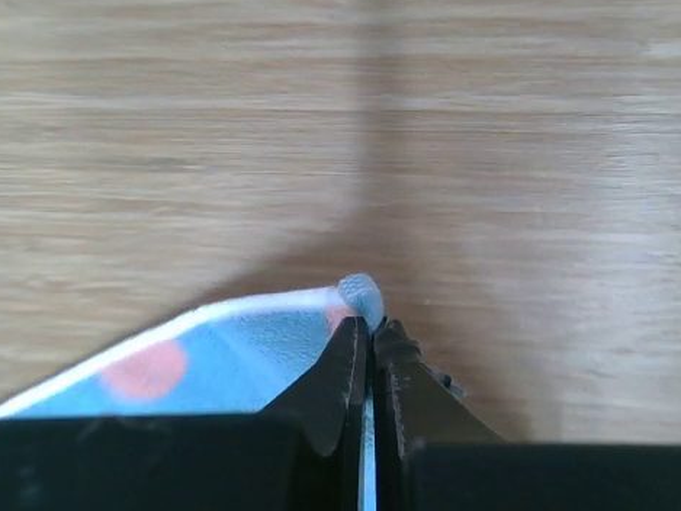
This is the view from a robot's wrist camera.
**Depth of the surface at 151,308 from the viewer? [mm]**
Maybe 237mm.

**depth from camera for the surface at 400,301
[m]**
Close to 0.212m.

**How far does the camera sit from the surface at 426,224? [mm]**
Roughly 199mm from the viewpoint.

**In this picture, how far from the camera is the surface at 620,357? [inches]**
Roughly 7.9in from the viewpoint.

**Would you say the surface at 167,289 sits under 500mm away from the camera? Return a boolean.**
true

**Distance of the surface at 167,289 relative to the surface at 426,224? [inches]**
Best guess: 4.2in.

